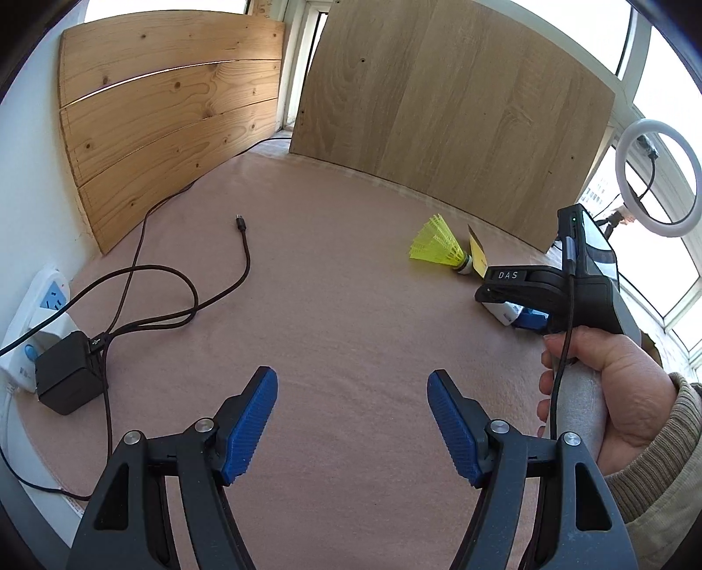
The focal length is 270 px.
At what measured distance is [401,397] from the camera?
20.4 cm

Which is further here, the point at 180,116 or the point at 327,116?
the point at 327,116

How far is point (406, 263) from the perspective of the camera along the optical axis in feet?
1.01

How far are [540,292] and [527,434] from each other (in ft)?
0.48

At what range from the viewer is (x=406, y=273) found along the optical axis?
296 mm

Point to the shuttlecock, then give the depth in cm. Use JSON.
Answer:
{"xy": [437, 241], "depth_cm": 27.8}

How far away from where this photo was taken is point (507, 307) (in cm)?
26.2

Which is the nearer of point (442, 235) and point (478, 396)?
point (478, 396)

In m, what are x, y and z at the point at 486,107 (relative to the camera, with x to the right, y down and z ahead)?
(0.224, -0.319, 0.324)

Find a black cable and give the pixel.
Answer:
[245,258]

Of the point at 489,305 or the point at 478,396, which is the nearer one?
the point at 478,396

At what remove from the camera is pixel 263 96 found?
389 millimetres

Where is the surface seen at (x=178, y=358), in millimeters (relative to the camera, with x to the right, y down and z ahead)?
(-137, 48, 178)

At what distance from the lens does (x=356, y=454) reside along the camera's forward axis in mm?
168

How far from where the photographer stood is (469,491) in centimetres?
15.9

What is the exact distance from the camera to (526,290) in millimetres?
176

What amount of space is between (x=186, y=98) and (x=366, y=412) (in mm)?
418

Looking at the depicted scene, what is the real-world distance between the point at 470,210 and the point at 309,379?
1.357 feet

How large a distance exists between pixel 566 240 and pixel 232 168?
0.45 m
